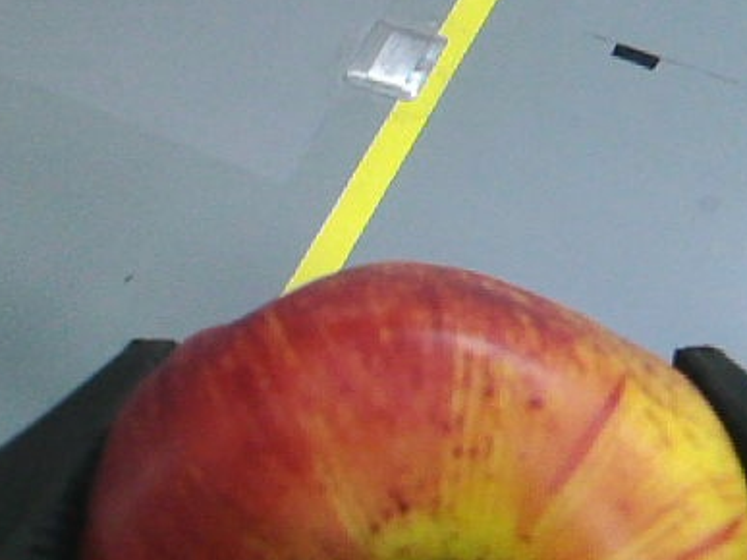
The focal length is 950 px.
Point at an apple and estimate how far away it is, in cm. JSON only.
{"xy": [414, 466], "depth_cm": 8.6}
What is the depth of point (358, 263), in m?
1.241
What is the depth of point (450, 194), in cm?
126.9
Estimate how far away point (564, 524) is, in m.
0.086
